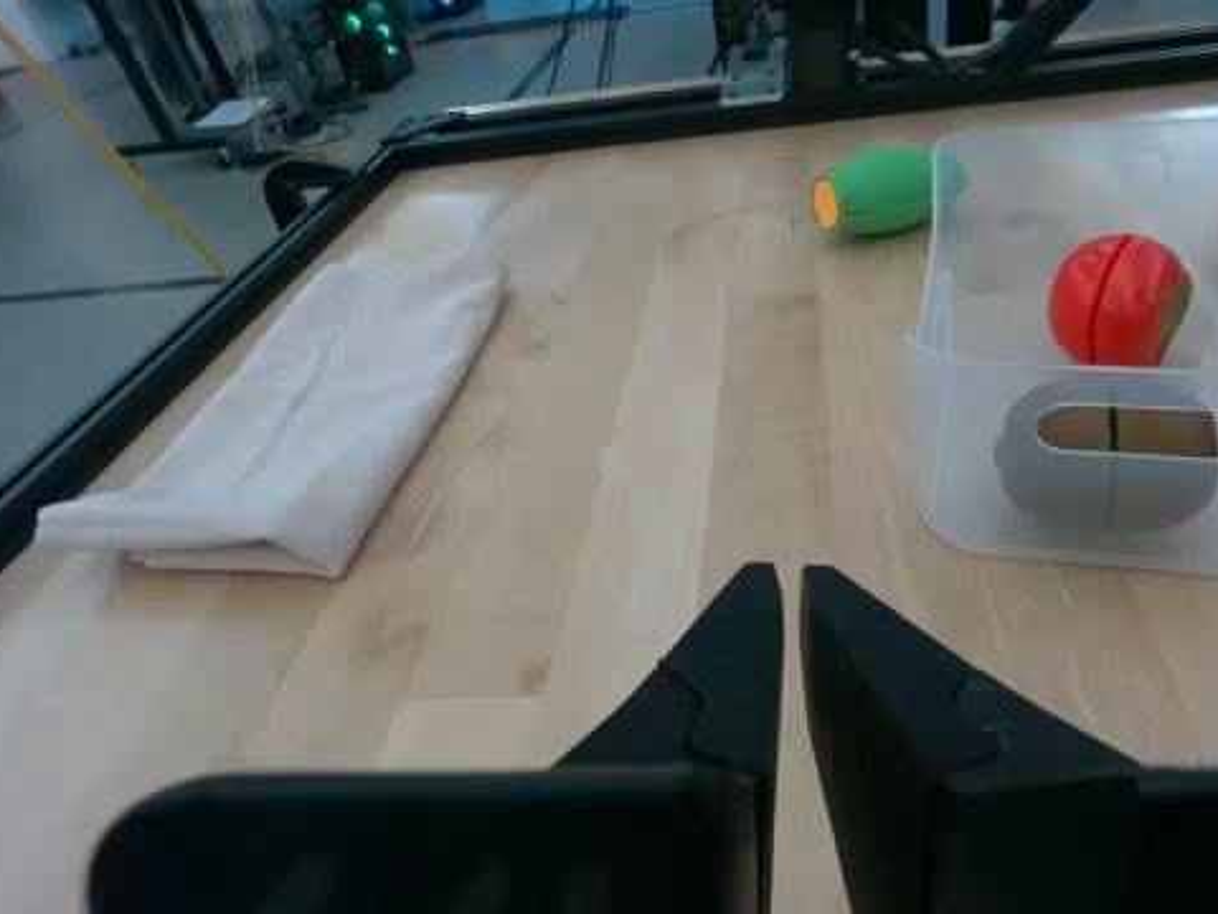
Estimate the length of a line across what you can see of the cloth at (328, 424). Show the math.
Real span ≈ 22.6 cm
Edges: (162, 567), (503, 275)
Span in the image = √((503 - 162)² + (567 - 275)²) = 449 px
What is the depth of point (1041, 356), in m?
0.363
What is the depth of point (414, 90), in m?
4.320
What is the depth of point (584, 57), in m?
4.261
